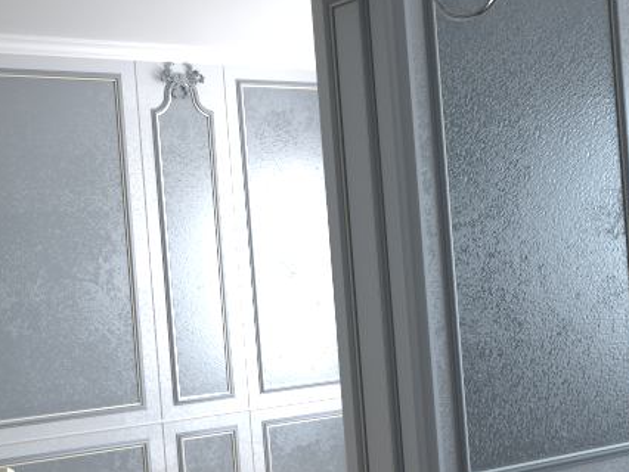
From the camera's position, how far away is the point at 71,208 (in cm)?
695

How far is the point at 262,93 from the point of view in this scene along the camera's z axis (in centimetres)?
778

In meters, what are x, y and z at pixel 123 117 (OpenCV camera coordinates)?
(-1.05, -0.65, 7.19)

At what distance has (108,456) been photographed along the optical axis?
6959 millimetres

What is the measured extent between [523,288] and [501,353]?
0.21 meters

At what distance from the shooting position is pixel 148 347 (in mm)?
7166

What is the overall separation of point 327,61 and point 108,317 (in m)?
3.62

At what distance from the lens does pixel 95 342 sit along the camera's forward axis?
6.97 meters

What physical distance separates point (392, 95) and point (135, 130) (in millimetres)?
3891

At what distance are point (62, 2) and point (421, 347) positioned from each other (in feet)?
10.8

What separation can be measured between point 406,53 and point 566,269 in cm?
84

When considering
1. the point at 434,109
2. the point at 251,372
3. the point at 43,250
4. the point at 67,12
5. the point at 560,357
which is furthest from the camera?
the point at 251,372

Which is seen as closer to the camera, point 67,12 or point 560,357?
point 560,357

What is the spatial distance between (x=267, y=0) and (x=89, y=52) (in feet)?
3.89

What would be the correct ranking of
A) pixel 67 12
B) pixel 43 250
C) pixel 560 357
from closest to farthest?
pixel 560 357
pixel 67 12
pixel 43 250

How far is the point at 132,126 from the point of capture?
7.22 meters

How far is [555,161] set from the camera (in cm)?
389

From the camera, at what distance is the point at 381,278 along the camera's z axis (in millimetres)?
3561

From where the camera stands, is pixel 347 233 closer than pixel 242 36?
Yes

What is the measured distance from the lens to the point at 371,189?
3603mm

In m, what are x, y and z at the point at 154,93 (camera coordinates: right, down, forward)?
(-0.89, -0.79, 7.33)

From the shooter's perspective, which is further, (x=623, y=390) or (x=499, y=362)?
(x=623, y=390)

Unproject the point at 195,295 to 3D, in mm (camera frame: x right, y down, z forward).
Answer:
(-672, 339, 7380)
